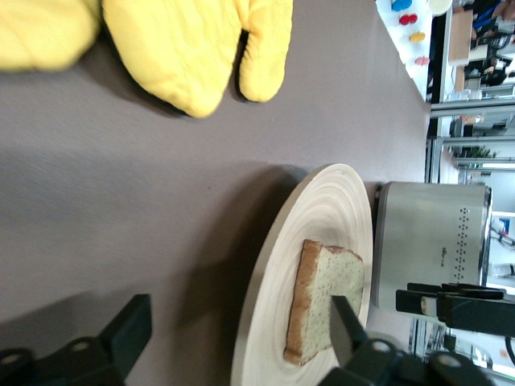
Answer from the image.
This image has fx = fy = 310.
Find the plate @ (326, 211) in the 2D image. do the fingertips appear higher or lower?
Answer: In the 2D image, the fingertips appear lower than the plate @ (326, 211).
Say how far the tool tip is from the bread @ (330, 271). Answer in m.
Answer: The gap between the jaw tips and the bread @ (330, 271) is about 0.124 m.
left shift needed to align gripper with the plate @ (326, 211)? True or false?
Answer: false
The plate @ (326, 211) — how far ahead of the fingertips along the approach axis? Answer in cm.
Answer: Ignoring sideways offset, the plate @ (326, 211) is ahead of the fingertips along the gripper's axis by 12.9 cm.
